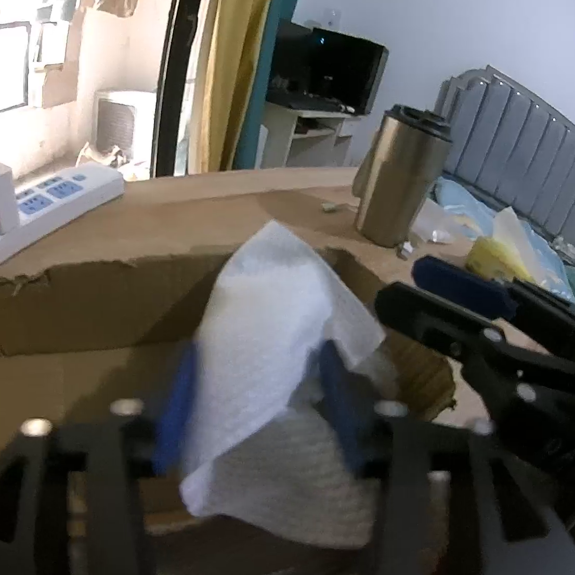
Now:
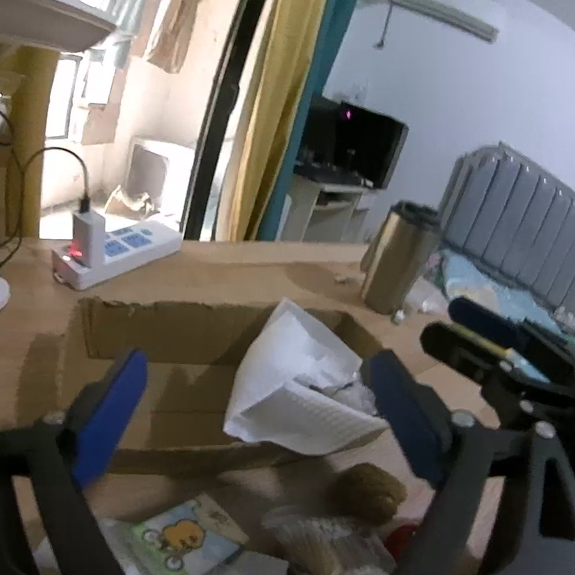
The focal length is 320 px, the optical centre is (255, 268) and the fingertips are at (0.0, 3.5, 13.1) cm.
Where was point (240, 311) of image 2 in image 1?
[181, 263]
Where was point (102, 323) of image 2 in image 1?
out of view
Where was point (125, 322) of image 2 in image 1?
[16, 304]
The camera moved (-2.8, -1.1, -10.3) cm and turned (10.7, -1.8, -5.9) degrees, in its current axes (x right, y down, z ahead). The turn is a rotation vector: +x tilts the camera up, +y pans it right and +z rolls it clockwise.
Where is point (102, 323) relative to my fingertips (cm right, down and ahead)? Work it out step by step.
Match in image 1: out of view, so can't triangulate
Depth ~ 23.8 cm
Right of the camera ~ -12.6 cm
Down from the camera ~ 4.5 cm
From the fingertips = (right, down, depth) - fingertips = (-12.6, 4.5, 23.8) - (0.0, 3.5, 13.1) = (-12.6, 1.0, 10.7) cm
Would the fingertips close on that exact spot? no
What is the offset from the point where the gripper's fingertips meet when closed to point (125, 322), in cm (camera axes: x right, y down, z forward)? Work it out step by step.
Match in image 1: (16, 304)
Lens distortion: too large to triangulate
Depth ~ 24.5 cm
Right of the camera ~ -10.7 cm
Down from the camera ~ 4.5 cm
From the fingertips = (right, down, depth) - fingertips = (-10.7, 4.5, 24.5) - (0.0, 3.5, 13.1) = (-10.7, 1.0, 11.4) cm
Would the fingertips close on that exact spot? no
